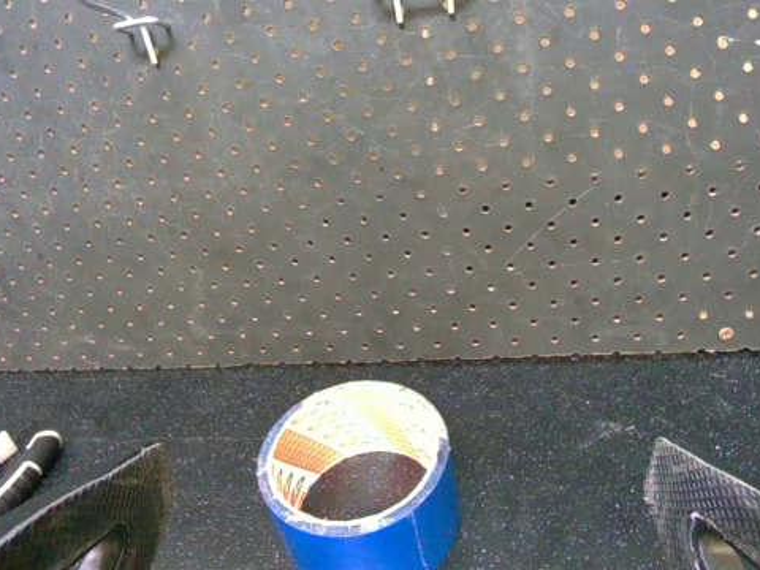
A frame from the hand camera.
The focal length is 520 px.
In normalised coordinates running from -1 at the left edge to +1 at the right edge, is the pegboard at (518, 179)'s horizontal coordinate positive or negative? positive
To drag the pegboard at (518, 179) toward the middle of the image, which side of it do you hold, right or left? left
